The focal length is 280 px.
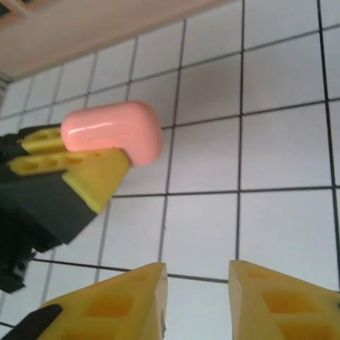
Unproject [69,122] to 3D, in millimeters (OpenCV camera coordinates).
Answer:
(-58, -28, 167)

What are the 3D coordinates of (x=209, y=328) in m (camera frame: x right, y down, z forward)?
(0.042, 0.167, 0.289)

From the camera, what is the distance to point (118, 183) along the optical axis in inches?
6.93

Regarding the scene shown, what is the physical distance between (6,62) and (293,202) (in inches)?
28.99

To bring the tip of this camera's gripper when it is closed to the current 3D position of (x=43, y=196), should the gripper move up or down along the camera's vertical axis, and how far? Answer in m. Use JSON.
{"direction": "up", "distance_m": 0.021}

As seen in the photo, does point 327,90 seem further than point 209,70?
No

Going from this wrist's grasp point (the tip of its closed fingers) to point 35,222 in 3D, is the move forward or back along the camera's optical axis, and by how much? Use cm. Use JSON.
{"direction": "forward", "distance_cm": 7.9}

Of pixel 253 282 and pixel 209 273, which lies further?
pixel 209 273

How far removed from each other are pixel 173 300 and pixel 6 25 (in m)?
0.617

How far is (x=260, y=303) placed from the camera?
0.062 meters

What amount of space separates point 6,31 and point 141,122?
60.7cm

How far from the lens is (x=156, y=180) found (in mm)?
389

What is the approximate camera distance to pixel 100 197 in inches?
6.65

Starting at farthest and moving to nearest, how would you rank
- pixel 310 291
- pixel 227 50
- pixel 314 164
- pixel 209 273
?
pixel 227 50 > pixel 209 273 > pixel 314 164 > pixel 310 291

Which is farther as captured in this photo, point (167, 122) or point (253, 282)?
point (167, 122)

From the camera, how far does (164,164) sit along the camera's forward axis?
0.390 m

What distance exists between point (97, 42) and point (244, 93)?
370 millimetres

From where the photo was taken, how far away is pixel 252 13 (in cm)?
39.4

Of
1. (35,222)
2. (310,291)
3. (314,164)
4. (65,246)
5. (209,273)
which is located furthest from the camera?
(65,246)

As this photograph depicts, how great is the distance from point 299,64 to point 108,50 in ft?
1.200

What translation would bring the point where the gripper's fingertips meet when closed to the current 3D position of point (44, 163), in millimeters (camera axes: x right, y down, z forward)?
(-81, -39, 74)

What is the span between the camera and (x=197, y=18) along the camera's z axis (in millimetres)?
450

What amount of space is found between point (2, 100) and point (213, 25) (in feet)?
1.844

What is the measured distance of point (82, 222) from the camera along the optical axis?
17.4 centimetres

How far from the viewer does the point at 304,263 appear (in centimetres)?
26.2

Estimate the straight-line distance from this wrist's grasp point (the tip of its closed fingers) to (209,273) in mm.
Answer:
233

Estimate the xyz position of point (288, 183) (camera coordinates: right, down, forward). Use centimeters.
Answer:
(12.9, 1.5, 29.4)
